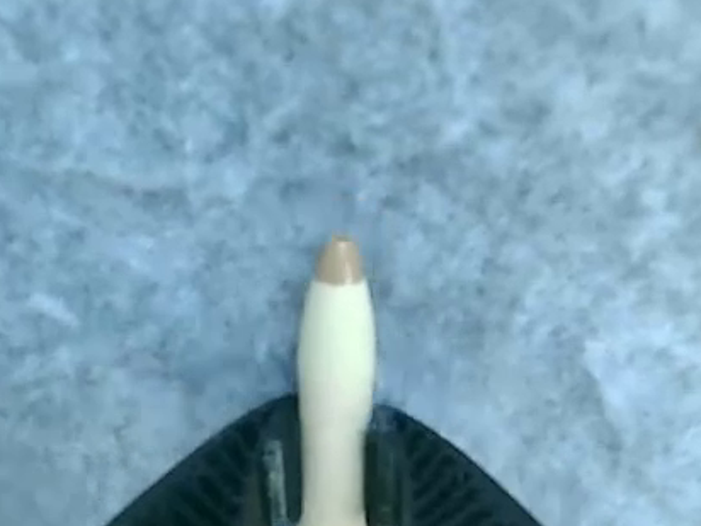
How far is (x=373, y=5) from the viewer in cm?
11.1

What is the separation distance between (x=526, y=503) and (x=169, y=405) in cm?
6.5

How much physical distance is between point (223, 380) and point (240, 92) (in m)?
0.048

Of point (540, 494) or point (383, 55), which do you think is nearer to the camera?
point (383, 55)

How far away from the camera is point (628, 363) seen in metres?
0.125

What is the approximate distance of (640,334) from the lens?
0.124 metres

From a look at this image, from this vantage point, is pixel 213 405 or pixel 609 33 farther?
pixel 213 405

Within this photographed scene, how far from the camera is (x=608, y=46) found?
0.110 m

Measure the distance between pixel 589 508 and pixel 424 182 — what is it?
0.066m

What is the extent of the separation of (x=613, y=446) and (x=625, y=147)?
5.2 cm

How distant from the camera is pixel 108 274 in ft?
0.415

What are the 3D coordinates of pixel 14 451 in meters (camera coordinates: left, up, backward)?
(0.059, -0.033, -0.137)

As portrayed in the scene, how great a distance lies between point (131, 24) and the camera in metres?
0.114

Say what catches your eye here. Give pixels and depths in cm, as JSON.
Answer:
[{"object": "cream stick", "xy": [334, 343], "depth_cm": 11.9}]

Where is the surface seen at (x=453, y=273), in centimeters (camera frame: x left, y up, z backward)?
(-1.7, -0.2, -12.3)

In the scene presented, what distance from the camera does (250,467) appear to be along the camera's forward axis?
0.110 meters

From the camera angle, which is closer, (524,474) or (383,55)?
(383,55)

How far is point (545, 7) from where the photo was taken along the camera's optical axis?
0.109 meters
